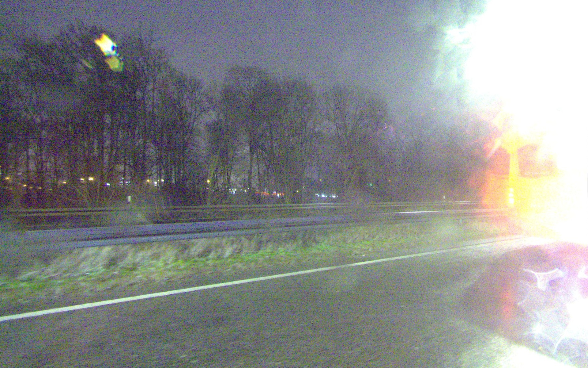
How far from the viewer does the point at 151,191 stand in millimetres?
17783

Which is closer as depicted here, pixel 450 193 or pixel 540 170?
pixel 540 170

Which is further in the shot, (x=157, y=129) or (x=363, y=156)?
(x=157, y=129)

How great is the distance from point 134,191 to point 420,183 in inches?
1848

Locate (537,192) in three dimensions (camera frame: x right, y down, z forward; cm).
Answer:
(554, 13, 693)

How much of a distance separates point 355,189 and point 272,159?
806 centimetres

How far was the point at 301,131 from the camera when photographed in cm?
2311

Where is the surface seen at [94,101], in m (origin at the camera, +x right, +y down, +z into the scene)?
(-17.36, -6.96, 25.92)

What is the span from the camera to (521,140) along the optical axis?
23.5 ft

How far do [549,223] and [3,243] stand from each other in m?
10.1

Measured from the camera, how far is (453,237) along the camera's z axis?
8.58 meters

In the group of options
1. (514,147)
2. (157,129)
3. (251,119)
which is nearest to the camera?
(514,147)

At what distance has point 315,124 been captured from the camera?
29.1 meters

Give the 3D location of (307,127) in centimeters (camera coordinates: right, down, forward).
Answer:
(91, -470, 2489)

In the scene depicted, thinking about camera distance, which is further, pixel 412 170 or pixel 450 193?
pixel 412 170

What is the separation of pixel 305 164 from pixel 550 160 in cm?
1909

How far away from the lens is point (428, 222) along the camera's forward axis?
10.7 meters

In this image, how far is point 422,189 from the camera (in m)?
52.5

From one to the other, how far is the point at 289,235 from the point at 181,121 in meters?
43.7

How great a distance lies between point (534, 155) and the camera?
276 inches

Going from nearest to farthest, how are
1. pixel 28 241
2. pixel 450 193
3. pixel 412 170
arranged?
pixel 28 241 → pixel 450 193 → pixel 412 170

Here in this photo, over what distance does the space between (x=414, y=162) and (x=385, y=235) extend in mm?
54358

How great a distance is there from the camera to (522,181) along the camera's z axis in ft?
23.6
